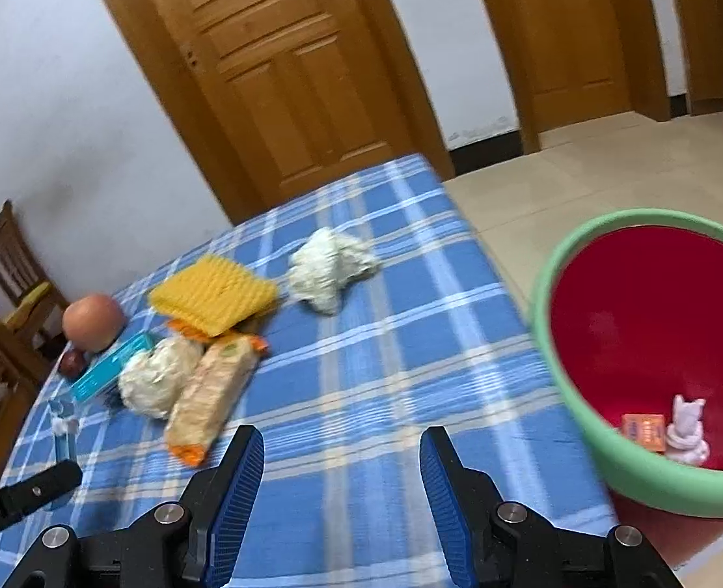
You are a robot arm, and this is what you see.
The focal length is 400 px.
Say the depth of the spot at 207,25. 136.6 cm
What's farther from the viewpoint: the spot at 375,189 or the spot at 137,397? The spot at 375,189
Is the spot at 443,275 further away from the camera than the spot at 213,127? No
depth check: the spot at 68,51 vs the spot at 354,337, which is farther The spot at 68,51
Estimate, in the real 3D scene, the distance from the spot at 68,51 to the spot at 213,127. 78.8 cm
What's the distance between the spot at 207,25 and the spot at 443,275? 175.0 cm
